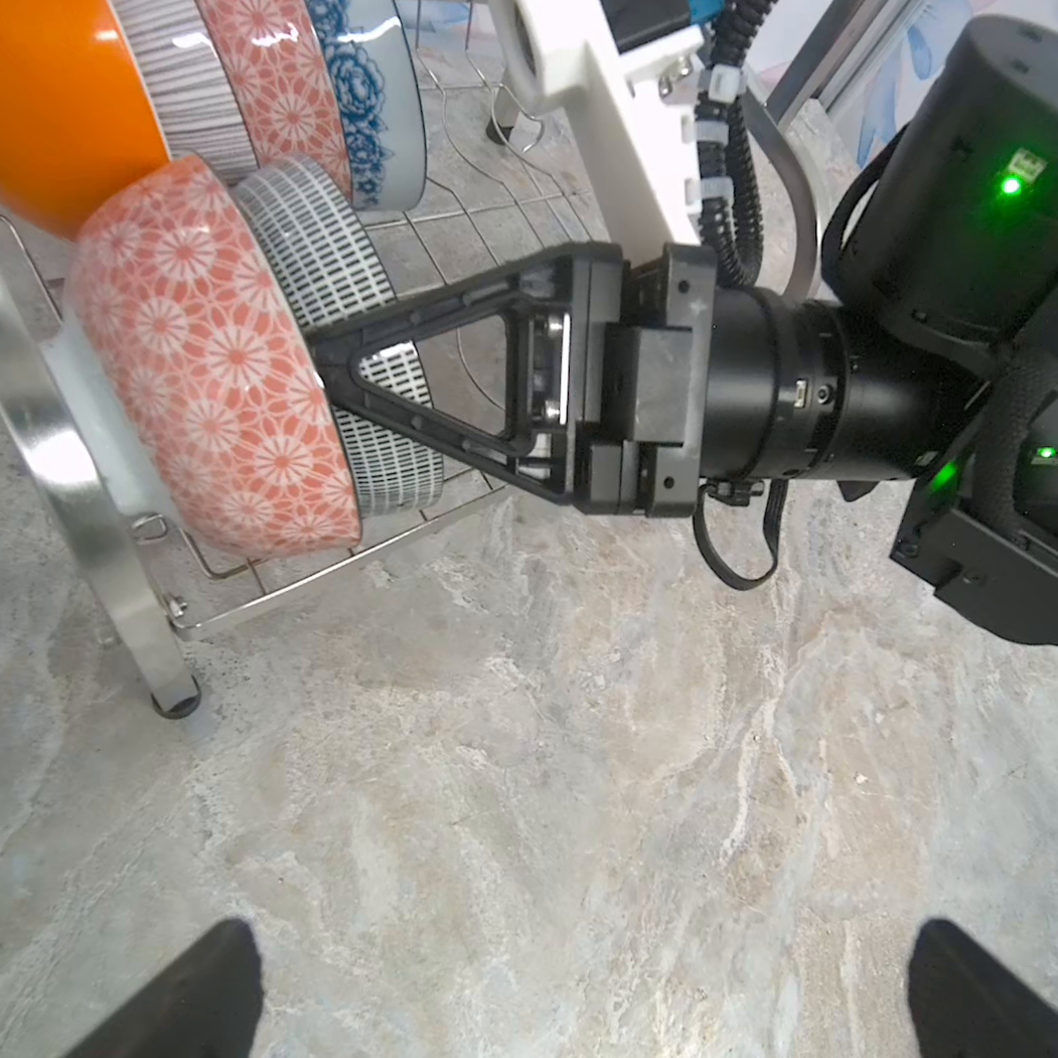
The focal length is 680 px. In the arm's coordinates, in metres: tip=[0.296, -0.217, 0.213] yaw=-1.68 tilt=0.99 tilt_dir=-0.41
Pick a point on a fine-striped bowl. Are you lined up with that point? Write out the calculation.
Fine-striped bowl: pixel (175, 61)
Where the gripper would land if lowered vertically: (368, 938)
Error right in the image ~ -0.108 m
Error up in the image ~ 0.229 m
Image right, in the arm's axes = (cos(yaw), sin(yaw)) = (cos(-1.68), sin(-1.68)) = (-0.109, -0.994)
Image up, in the arm's axes = (-sin(yaw), cos(yaw)) = (0.994, -0.109)
Move = error right * image right + error up * image up = -0.108 * (-0.109, -0.994) + 0.229 * (0.994, -0.109) = (0.239, 0.082) m
Goal = tip + move = (0.296, -0.217) + (0.239, 0.082) = (0.535, -0.135) m
Length of the move = sqrt(0.239**2 + 0.082**2) = 0.253 m
Lined up (within 0.02 m)? 0.253 >= 0.02, so no
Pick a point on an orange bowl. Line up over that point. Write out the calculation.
Orange bowl: pixel (37, 82)
Where the gripper would land if lowered vertically: (368, 938)
Error right in the image ~ -0.137 m
Error up in the image ~ 0.206 m
Image right, in the arm's axes = (cos(yaw), sin(yaw)) = (cos(-1.68), sin(-1.68)) = (-0.109, -0.994)
Image up, in the arm's axes = (-sin(yaw), cos(yaw)) = (0.994, -0.109)
Move = error right * image right + error up * image up = -0.137 * (-0.109, -0.994) + 0.206 * (0.994, -0.109) = (0.220, 0.114) m
Goal = tip + move = (0.296, -0.217) + (0.220, 0.114) = (0.516, -0.103) m
Length of the move = sqrt(0.220**2 + 0.114**2) = 0.248 m
Lined up before moving (within 0.02 m)? 0.248 >= 0.02, so no
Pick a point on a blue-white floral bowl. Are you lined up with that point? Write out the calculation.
Blue-white floral bowl: pixel (374, 103)
Where the gripper would land if lowered vertically: (368, 938)
Error right in the image ~ -0.051 m
Error up in the image ~ 0.260 m
Image right, in the arm's axes = (cos(yaw), sin(yaw)) = (cos(-1.68), sin(-1.68)) = (-0.109, -0.994)
Image up, in the arm's axes = (-sin(yaw), cos(yaw)) = (0.994, -0.109)
Move = error right * image right + error up * image up = -0.051 * (-0.109, -0.994) + 0.260 * (0.994, -0.109) = (0.264, 0.022) m
Goal = tip + move = (0.296, -0.217) + (0.264, 0.022) = (0.560, -0.195) m
Length of the move = sqrt(0.264**2 + 0.022**2) = 0.265 m
Lined up (within 0.02 m)? 0.265 >= 0.02, so no
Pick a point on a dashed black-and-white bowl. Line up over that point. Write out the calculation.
Dashed black-and-white bowl: pixel (329, 246)
Where the gripper would land if lowered vertically: (368, 938)
Error right in the image ~ -0.054 m
Error up in the image ~ 0.161 m
Image right, in the arm's axes = (cos(yaw), sin(yaw)) = (cos(-1.68), sin(-1.68)) = (-0.109, -0.994)
Image up, in the arm's axes = (-sin(yaw), cos(yaw)) = (0.994, -0.109)
Move = error right * image right + error up * image up = -0.054 * (-0.109, -0.994) + 0.161 * (0.994, -0.109) = (0.166, 0.036) m
Goal = tip + move = (0.296, -0.217) + (0.166, 0.036) = (0.462, -0.181) m
Length of the move = sqrt(0.166**2 + 0.036**2) = 0.170 m
Lined up before moving (within 0.02 m)? 0.170 >= 0.02, so no
